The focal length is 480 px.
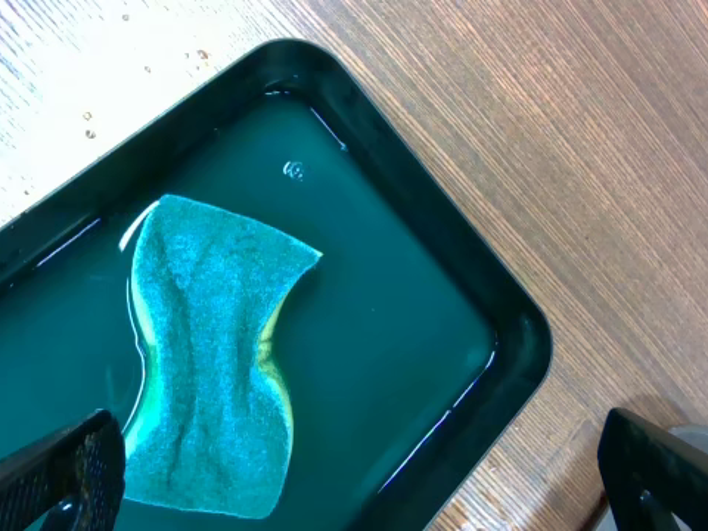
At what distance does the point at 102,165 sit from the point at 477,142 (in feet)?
0.61

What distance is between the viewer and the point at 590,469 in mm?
263

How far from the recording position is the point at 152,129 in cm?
17.7

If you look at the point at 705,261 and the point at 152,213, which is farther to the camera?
the point at 705,261

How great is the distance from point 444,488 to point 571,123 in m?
0.22

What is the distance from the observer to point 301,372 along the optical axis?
218 mm

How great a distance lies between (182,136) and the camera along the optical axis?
0.20 m

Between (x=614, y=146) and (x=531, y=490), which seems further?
(x=614, y=146)

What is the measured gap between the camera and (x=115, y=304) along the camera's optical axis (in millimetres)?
197

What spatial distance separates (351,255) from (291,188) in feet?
0.14

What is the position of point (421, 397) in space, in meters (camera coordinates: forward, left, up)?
(0.233, -0.033, -0.064)

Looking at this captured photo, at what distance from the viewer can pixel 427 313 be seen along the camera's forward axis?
0.24m

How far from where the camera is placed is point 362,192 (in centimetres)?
23.4

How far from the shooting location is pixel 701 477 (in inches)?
2.57

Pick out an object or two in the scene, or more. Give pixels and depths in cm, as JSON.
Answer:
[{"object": "teal sponge", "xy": [208, 354], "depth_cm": 17.7}, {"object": "small black tray", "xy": [481, 309], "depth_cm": 24.2}]

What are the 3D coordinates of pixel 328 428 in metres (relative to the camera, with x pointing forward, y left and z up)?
(0.219, 0.012, -0.075)

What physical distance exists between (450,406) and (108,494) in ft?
0.57

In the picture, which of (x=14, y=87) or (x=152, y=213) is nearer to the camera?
(x=152, y=213)
